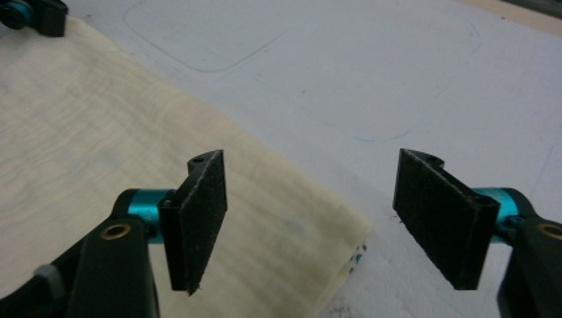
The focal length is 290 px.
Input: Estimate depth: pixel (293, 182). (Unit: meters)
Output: About 0.159 meters.
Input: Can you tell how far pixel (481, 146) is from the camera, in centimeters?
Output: Maybe 17.6 centimeters.
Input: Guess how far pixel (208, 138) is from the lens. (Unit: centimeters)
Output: It's roughly 18.4 centimeters from the lens.
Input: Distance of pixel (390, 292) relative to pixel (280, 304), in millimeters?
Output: 51 millimeters or so.
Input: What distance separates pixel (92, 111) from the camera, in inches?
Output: Estimated at 7.9 inches.
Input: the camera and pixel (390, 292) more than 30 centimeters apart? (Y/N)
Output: N
